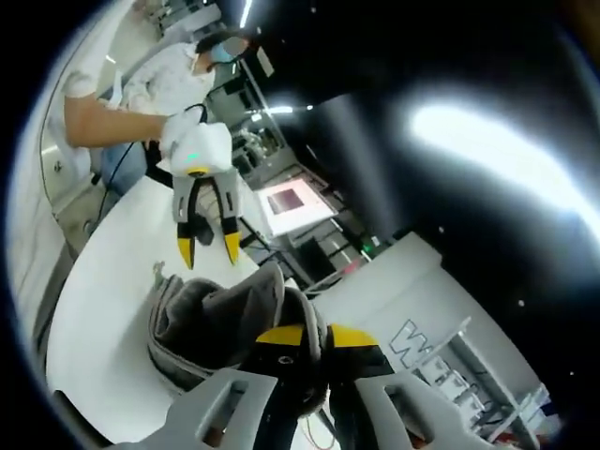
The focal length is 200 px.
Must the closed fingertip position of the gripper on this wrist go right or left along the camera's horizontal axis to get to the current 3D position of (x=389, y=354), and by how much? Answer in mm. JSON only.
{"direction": "right", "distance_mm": 1022}

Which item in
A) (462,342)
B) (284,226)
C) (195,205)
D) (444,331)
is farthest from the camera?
(444,331)

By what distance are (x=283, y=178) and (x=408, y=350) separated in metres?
4.84

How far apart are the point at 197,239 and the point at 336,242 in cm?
387.0

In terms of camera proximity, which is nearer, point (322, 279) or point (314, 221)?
point (314, 221)

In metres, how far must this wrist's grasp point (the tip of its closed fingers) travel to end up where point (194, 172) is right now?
0.19

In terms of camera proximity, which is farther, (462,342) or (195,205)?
(462,342)

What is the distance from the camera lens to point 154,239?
270 millimetres

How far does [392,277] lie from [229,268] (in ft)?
8.54

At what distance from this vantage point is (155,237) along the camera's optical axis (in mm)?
276

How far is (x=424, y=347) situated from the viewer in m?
2.01

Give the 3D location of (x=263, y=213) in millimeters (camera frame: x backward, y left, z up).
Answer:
(-696, 173, 70)

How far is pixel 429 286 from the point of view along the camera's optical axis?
246.8 centimetres

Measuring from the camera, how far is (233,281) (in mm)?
509

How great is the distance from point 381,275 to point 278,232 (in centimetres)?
246.9

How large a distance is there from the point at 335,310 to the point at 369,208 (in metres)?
2.35

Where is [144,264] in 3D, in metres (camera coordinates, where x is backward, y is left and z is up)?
(-0.219, 0.254, -0.049)

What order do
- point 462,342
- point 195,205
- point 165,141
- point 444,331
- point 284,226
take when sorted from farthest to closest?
point 444,331
point 462,342
point 284,226
point 195,205
point 165,141

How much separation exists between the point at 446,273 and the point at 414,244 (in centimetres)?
70.4

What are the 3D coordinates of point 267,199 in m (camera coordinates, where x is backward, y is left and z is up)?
(-0.771, 0.177, 0.134)

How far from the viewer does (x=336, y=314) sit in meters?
2.63

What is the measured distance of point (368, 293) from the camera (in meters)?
2.65

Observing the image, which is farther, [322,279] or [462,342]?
[322,279]

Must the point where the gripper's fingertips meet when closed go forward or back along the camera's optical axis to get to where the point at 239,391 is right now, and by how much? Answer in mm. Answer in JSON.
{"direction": "back", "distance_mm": 79}

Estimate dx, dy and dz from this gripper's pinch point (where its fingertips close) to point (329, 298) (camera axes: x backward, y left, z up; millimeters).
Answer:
(-2642, -241, -900)

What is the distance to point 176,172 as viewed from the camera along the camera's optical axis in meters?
0.17

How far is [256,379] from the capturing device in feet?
0.17
